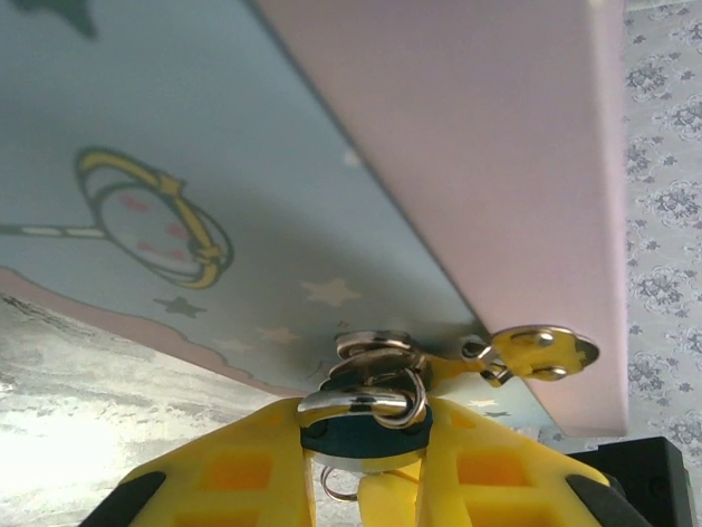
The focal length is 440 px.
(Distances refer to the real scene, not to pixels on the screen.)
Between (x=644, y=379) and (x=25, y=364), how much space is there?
666 mm

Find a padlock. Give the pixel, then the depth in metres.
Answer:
[342, 434], 0.079 metres

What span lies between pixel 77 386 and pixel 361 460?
8.4 centimetres

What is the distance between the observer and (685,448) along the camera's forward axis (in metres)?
0.53

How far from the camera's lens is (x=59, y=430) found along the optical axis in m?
0.12

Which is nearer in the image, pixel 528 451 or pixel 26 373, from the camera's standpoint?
pixel 528 451

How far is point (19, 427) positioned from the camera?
4.25 inches

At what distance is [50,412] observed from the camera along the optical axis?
113 millimetres

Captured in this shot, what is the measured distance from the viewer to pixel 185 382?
0.14 meters

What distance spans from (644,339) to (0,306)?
2.204 ft

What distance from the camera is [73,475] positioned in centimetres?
12.0

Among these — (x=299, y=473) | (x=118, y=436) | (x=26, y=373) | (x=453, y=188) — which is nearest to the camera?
(x=453, y=188)

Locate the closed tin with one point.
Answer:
(218, 163)

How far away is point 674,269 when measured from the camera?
1.840 ft

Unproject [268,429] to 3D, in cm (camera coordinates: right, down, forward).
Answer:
(-1.5, 2.9, 7.7)

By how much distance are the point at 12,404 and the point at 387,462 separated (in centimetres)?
9.2

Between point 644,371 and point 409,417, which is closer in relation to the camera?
point 409,417

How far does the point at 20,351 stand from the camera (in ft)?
0.34

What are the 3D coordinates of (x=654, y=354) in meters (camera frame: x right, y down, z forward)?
(0.398, 0.119, 0.563)
